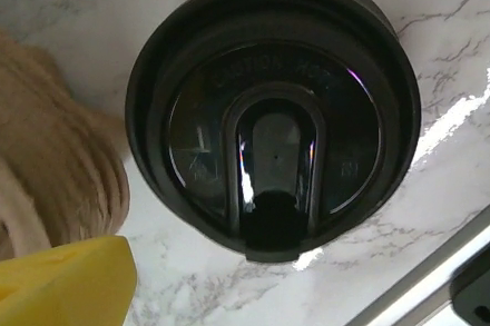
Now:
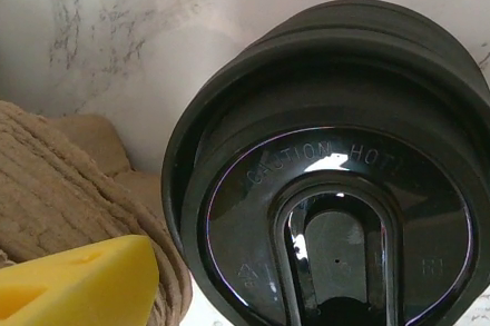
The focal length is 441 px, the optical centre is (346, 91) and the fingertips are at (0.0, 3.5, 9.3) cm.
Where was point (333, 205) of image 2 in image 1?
[278, 109]
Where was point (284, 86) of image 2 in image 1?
[249, 12]
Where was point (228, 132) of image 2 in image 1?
[200, 40]
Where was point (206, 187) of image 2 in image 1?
[176, 85]
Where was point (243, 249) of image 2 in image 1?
[197, 144]
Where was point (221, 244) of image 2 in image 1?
[179, 138]
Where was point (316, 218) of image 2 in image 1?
[263, 119]
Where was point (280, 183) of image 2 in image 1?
[237, 87]
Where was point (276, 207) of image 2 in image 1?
[231, 108]
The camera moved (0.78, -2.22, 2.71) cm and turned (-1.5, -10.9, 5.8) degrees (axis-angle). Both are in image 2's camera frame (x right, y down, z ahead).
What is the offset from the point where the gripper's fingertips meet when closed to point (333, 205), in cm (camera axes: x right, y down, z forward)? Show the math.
Match in image 1: (278, 109)
Lens distortion: small
Without the rotation = (278, 109) rotated by (1.5, 10.9, -5.8) degrees = (364, 100)
Shift in y = 100 - 205 = -105 px
Pixels from centre = 100 - 91 = 9 px
Depth = (focal length * move down - pixels from centre * move ahead) / shift = (441 * (-2.22) - 9 * 2.71) / (-105) = (-979.02 - 24.39) / (-105) = -1003.41 / (-105) = 9.6 cm
Right of the camera = (x - centre x) * depth / focal length = (333 - 346) * 9.6 / 441 = -0.3 cm
Down from the camera = (y - centre y) * depth / focal length = (205 - 91) * 9.6 / 441 = 2.5 cm
Offset = (right, down, depth) - fingertips = (-0.3, 2.5, 9.6) - (0.0, 3.5, 9.3) = (-0.3, -1.0, 0.3) cm
Between the fingers? maybe
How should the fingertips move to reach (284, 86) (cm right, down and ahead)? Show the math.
Match in image 1: (249, 12)
Lens distortion: small
Without the rotation = (249, 12) rotated by (1.5, 10.9, -5.8) degrees = (326, 8)
Shift in y = 8 - 86 = -78 px
Pixels from centre = 8 - 91 = -83 px
Depth = (focal length * move down - pixels from centre * move ahead) / shift = (441 * (-2.22) - (-83) * 2.71) / (-78) = (-979.02 - (-224.93)) / (-78) = -754.09 / (-78) = 9.7 cm
Right of the camera = (x - centre x) * depth / focal length = (284 - 346) * 9.7 / 441 = -1.4 cm
Down from the camera = (y - centre y) * depth / focal length = (86 - 91) * 9.7 / 441 = -0.1 cm
Offset = (right, down, depth) - fingertips = (-1.4, -0.1, 9.7) - (0.0, 3.5, 9.3) = (-1.4, -3.6, 0.4) cm
Between the fingers? no
